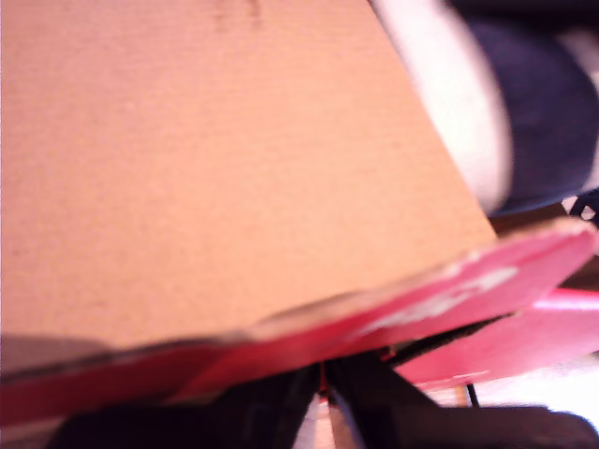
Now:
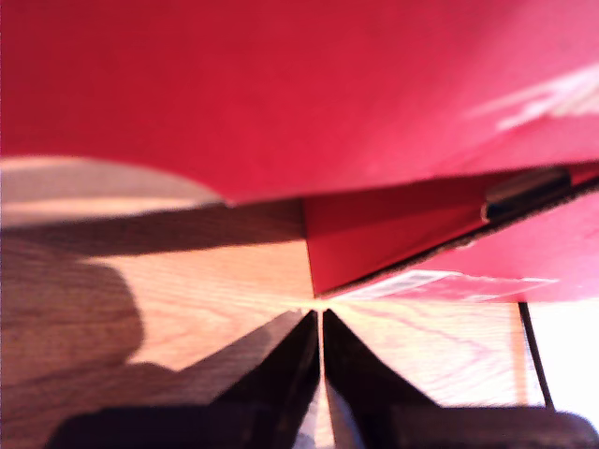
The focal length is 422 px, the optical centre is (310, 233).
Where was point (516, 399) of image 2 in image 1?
out of view
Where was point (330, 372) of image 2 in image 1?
on the gripper
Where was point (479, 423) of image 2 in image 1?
on the gripper
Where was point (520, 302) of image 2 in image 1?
[464, 384]
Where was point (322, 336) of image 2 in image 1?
on the gripper
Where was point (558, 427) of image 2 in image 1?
on the gripper
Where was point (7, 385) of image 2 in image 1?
out of view
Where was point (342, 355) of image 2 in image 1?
on the gripper
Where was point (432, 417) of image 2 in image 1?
on the gripper
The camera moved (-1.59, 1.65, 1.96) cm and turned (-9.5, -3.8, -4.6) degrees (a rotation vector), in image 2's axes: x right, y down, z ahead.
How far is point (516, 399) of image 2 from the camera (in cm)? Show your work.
Same point in image 1: out of view, so can't triangulate
Estimated depth ≈ 21.0 cm
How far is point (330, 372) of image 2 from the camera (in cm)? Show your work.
Same point in image 1: it moves with the camera, so can't triangulate
Estimated depth ≈ 10.7 cm
